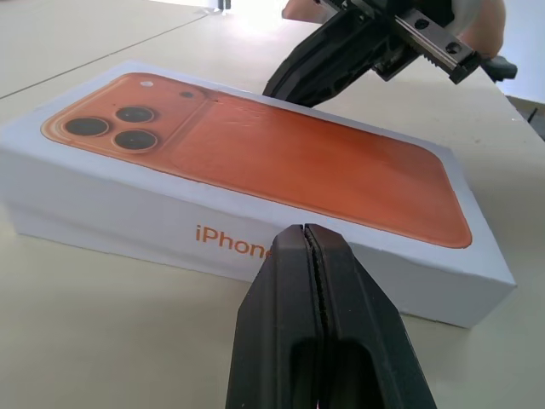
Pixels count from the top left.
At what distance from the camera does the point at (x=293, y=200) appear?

Looks like 11.5 cm.

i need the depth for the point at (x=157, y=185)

The camera is 10.7 cm from the point at (x=157, y=185).

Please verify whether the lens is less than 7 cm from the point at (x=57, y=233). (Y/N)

N.

